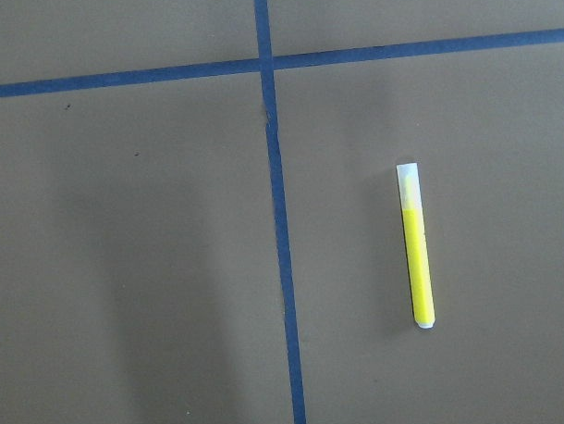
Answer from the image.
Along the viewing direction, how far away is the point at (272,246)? 34.8 cm.
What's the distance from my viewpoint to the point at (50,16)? 32.9 cm.
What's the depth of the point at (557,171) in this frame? 34.4 cm.
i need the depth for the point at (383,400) 36.1 cm.
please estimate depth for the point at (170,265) 34.9 cm.
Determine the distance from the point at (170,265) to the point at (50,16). 21.6 cm.
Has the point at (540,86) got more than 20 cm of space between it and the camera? Yes.
